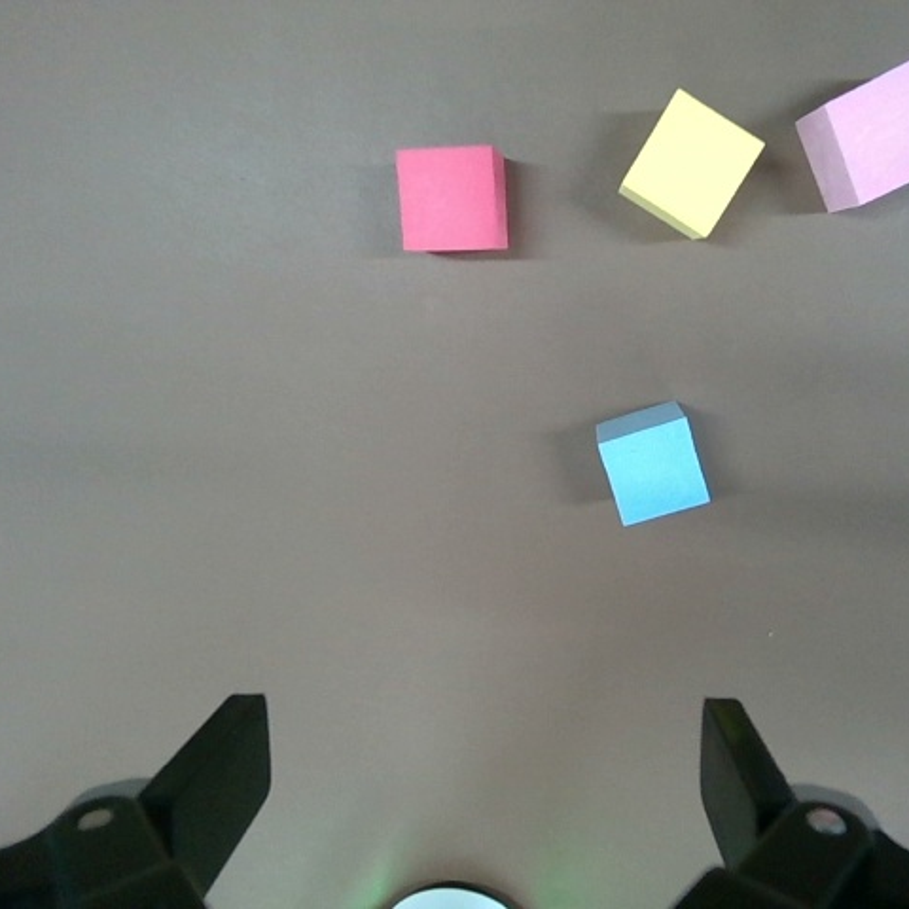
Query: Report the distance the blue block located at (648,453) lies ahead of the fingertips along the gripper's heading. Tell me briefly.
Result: Approximately 317 millimetres.
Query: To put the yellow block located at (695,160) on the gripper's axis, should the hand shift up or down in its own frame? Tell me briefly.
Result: It's up.
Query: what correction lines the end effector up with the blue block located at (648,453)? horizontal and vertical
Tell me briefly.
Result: Jog 86 millimetres right and 40 millimetres up.
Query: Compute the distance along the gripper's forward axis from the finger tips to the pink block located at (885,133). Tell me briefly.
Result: 277 millimetres or so.
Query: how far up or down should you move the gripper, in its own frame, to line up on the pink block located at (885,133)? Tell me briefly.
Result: It's 229 millimetres up in the gripper's frame.
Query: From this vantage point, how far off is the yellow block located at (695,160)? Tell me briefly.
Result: Depth: 428 millimetres.
